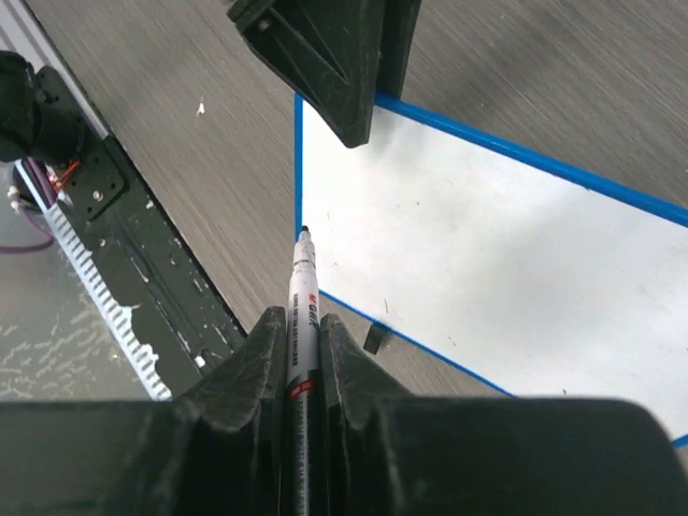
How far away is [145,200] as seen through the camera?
1.637 feet

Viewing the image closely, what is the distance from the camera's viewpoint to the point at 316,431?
0.100 m

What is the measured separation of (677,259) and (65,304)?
1.850 feet

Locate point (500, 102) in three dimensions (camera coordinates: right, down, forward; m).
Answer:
(0.135, -0.134, 0.411)

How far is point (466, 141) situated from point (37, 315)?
0.530 m

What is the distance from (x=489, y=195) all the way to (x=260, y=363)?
0.630 feet

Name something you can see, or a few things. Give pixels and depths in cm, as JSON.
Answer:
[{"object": "slim white marker pen", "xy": [303, 283], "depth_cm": 15.2}]

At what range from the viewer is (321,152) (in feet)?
0.968

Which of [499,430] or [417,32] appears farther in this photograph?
[417,32]

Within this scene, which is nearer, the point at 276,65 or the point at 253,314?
the point at 276,65

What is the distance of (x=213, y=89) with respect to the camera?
485mm

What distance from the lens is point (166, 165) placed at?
49.6 centimetres

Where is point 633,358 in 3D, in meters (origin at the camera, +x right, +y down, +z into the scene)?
(0.172, 0.060, 0.285)

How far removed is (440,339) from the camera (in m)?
0.378

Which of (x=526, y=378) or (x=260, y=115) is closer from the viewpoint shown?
(x=526, y=378)

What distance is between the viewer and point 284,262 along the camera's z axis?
454 mm

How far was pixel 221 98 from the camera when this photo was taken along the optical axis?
0.482m

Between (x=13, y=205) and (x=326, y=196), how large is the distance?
43.7 centimetres
